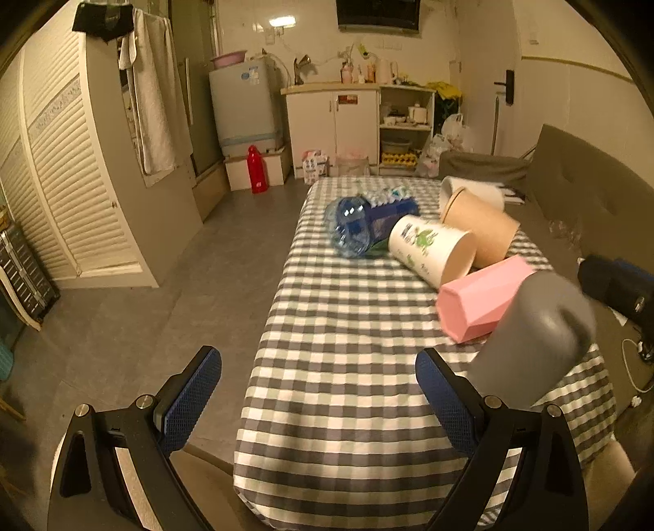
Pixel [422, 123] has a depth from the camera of 1.72 metres.
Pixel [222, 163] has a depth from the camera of 1.80 metres.
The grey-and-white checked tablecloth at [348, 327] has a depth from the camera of 0.22 metres.
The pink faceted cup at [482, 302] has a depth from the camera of 0.17 metres.
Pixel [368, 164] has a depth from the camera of 1.67 metres.
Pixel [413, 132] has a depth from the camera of 1.82 metres.
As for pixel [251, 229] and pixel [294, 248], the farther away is pixel [251, 229].
